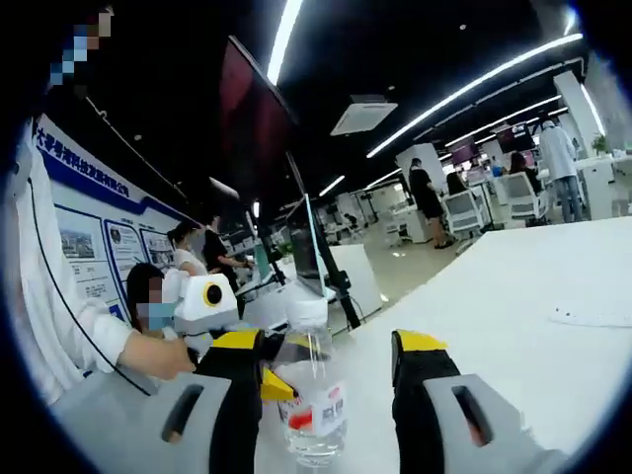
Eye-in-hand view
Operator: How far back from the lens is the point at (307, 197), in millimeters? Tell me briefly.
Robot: The range from the camera to the point at (307, 197) is 491 mm.
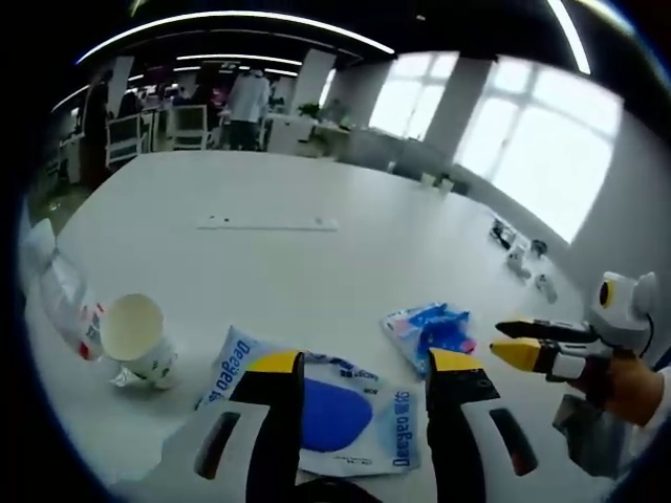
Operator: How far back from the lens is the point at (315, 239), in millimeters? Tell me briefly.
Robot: The range from the camera to the point at (315, 239) is 421 mm.
